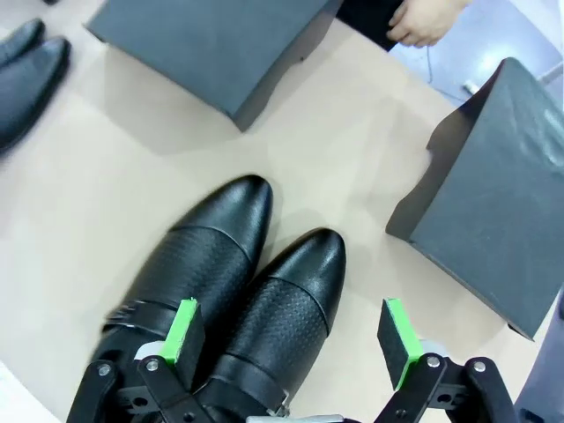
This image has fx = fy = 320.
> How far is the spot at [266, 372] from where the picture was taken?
Around 8.1 in.
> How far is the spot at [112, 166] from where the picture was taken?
Around 11.5 in.
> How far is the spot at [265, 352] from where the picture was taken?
Around 8.4 in.
